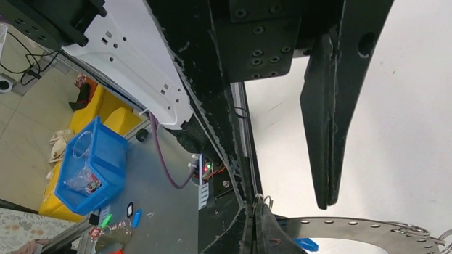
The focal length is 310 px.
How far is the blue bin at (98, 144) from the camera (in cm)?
85.6
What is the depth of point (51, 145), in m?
2.78
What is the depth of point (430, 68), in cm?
45.9
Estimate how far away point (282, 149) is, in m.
0.56
